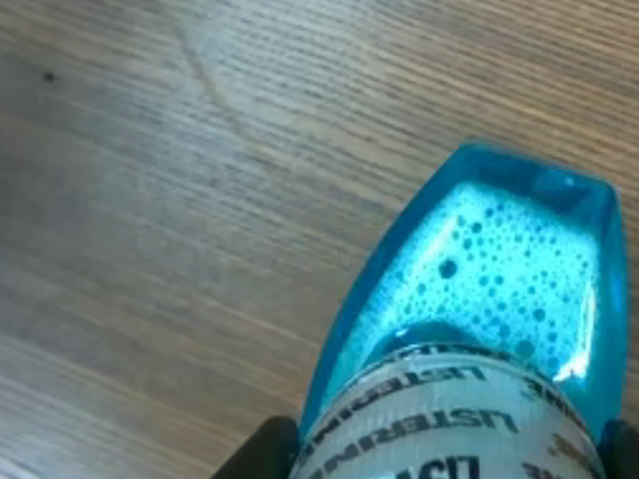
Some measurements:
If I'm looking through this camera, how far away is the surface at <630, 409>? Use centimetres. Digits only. 22.1
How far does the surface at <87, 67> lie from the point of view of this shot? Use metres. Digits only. 0.260
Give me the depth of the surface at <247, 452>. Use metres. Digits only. 0.087
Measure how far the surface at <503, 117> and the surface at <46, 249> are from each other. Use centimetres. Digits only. 14.6
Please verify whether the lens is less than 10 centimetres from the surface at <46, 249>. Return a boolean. false
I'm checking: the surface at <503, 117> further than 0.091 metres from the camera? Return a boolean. true
